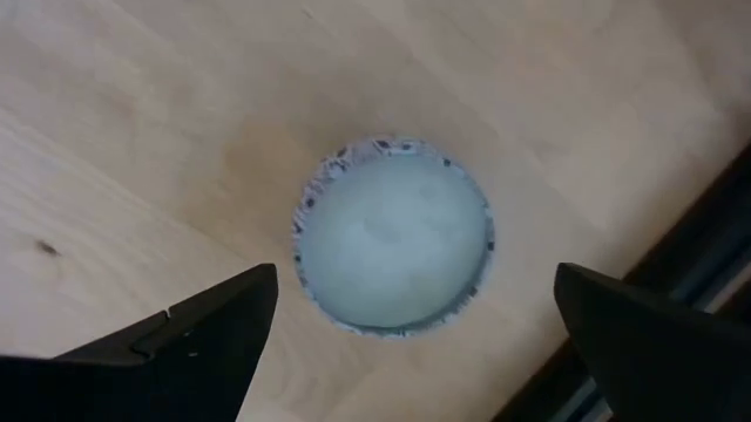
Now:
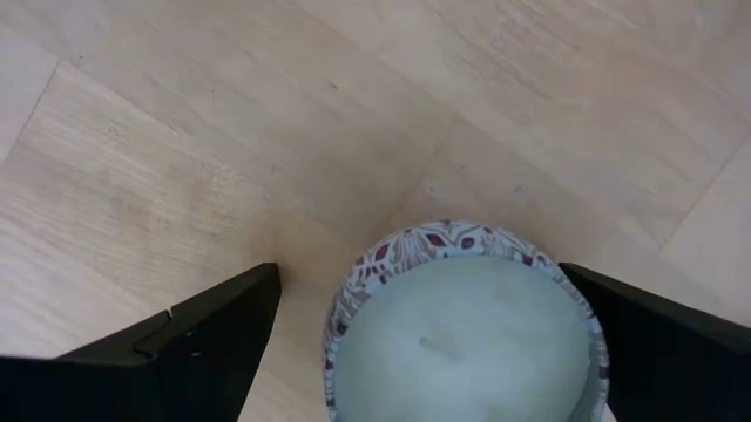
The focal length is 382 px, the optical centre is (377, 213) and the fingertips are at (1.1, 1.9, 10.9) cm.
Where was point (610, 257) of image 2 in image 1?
[508, 178]
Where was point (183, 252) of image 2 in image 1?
[168, 149]
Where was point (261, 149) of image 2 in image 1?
[241, 63]
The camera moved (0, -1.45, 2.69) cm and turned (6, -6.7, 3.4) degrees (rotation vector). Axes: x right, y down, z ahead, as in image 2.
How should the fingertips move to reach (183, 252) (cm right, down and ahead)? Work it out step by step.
Same point in image 1: (168, 149)
Lens distortion: small
Without the rotation = (168, 149) rotated by (-6, 6.7, -3.4) degrees = (223, 202)
Parallax in y = 202 − 252 = -50 px
Pixels from centre = 202 − 213 = -11 px
Depth = (focal length × move down − pixels from centre × move ahead) / parallax = (382 × (-1.45) − (-11) × 2.69) / (-50) = (-553.9 − (-29.59)) / (-50) = -524.31 / (-50) = 10.5 cm
Right of the camera = (x − centre x) × depth / focal length = (183 − 377) × 10.5 / 382 = -5.3 cm
Down from the camera = (y − centre y) × depth / focal length = (252 − 213) × 10.5 / 382 = 1.1 cm
From the fingertips = (right, down, depth) − fingertips = (-5.3, 1.1, 10.5) − (1.1, 1.9, 10.9) = (-6.4, -0.8, -0.4) cm
Between the fingers? no
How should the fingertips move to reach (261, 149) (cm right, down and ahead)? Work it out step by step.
Same point in image 1: (241, 63)
Lens distortion: small
Without the rotation = (241, 63) rotated by (-6, 6.7, -3.4) degrees = (286, 118)
Parallax in y = 118 − 149 = -31 px
Pixels from centre = 118 − 213 = -95 px
Depth = (focal length × move down − pixels from centre × move ahead) / parallax = (382 × (-1.45) − (-95) × 2.69) / (-31) = (-553.9 − (-255.55)) / (-31) = -298.35 / (-31) = 9.6 cm
Right of the camera = (x − centre x) × depth / focal length = (261 − 377) × 9.6 / 382 = -2.9 cm
Down from the camera = (y − centre y) × depth / focal length = (149 − 213) × 9.6 / 382 = -1.6 cm
From the fingertips = (right, down, depth) − fingertips = (-2.9, -1.6, 9.6) − (1.1, 1.9, 10.9) = (-4.0, -3.5, -1.3) cm
Between the fingers? no
